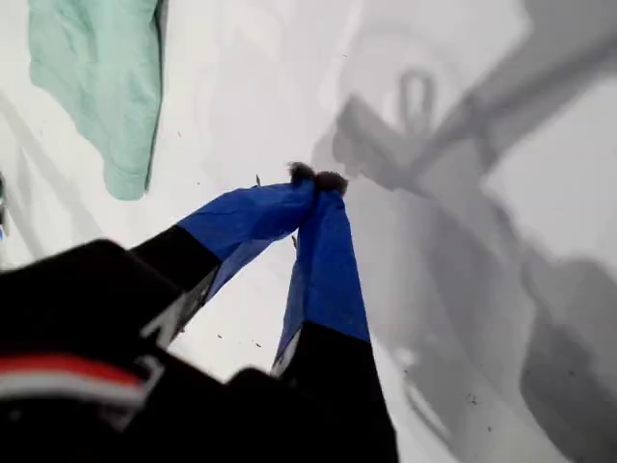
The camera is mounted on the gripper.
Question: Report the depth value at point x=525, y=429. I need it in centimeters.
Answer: around 14.8 cm

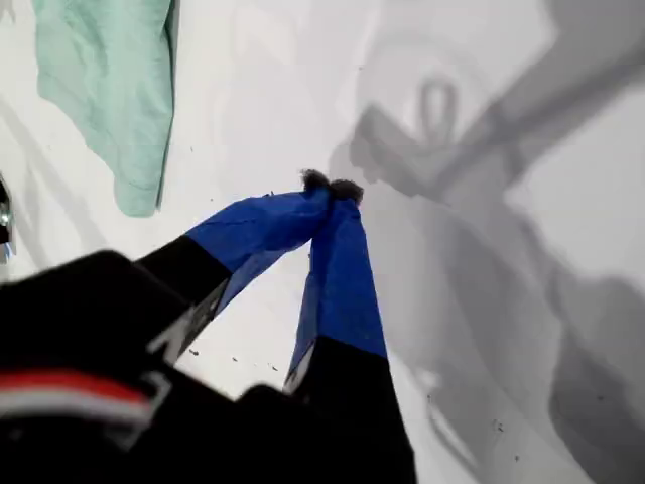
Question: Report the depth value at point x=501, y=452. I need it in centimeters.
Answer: around 16.0 cm

